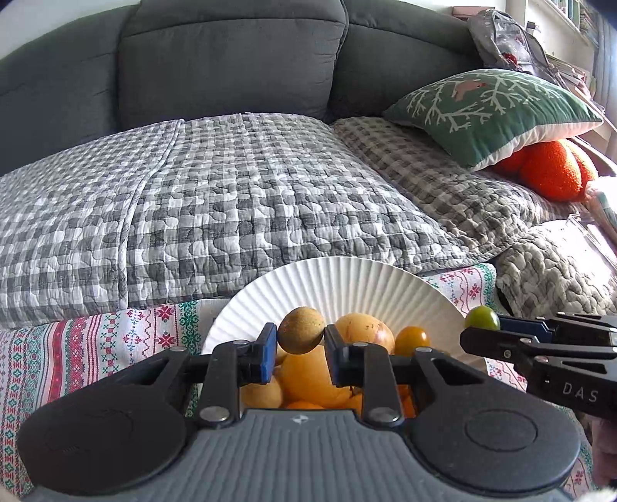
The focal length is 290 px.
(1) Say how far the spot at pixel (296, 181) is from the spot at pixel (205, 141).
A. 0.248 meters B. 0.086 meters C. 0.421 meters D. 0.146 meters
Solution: A
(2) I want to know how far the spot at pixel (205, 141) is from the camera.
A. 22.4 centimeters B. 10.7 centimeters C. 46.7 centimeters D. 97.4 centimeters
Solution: C
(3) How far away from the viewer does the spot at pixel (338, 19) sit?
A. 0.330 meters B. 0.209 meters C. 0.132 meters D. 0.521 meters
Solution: D
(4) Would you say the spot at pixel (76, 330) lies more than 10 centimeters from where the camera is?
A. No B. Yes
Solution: B
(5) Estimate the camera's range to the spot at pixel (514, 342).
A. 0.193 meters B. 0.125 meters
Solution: B
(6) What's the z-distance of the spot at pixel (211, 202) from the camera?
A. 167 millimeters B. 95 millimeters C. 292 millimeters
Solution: C
